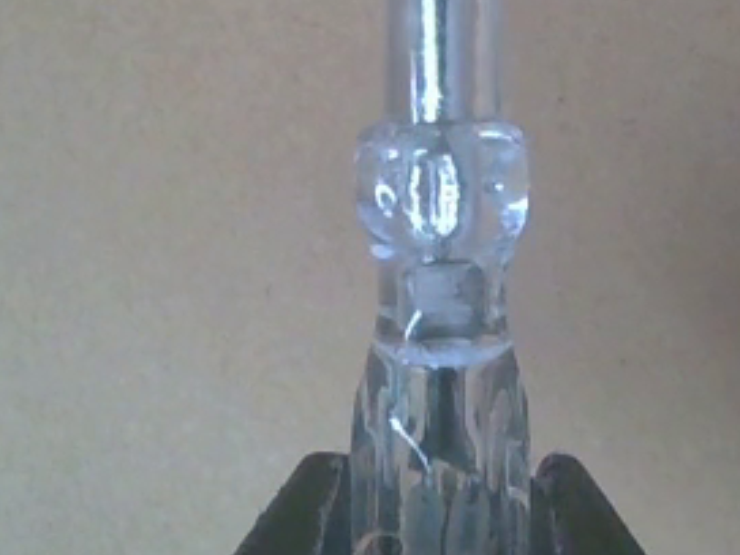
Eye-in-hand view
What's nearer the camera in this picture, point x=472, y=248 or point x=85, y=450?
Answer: point x=472, y=248
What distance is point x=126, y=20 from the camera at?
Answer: 7.5 in
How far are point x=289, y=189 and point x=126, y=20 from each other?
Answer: 1.8 in
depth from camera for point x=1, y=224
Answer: 7.9 in
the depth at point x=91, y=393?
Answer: 7.7 in
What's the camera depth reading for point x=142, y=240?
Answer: 7.5 in
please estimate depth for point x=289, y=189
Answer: 7.1 in
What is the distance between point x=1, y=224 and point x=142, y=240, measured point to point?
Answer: 1.2 in
